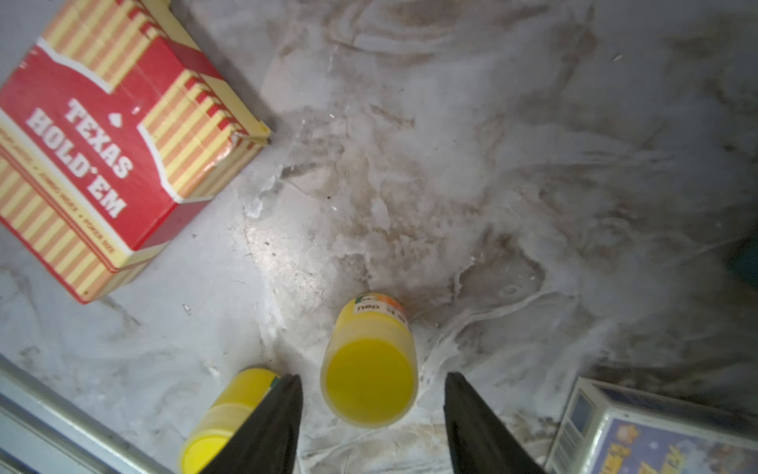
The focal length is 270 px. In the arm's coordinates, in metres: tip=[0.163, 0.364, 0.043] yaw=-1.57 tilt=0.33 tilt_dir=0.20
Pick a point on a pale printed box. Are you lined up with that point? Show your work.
Pale printed box: pixel (656, 430)
Spot straight below the gripper: (375, 387)
Offset right in the image ~ 0.109 m
Offset up in the image ~ -0.021 m
Image right, in the arm's axes = (cos(yaw), sin(yaw)) = (cos(-1.57), sin(-1.57)) = (0.001, -1.000)
Image up, in the arm's axes = (-sin(yaw), cos(yaw)) = (1.000, 0.001)
Move = offset right * image right + offset up * image up = 0.109 * (0.001, -1.000) + (-0.021) * (1.000, 0.001) = (-0.021, -0.109) m
New position = tip + move = (0.163, 0.364) + (-0.021, -0.109) = (0.142, 0.255) m
Distance to move = sqrt((-0.021)**2 + (-0.109)**2) = 0.111 m
Lined up (within 0.02 m)? 0.111 >= 0.02, so no
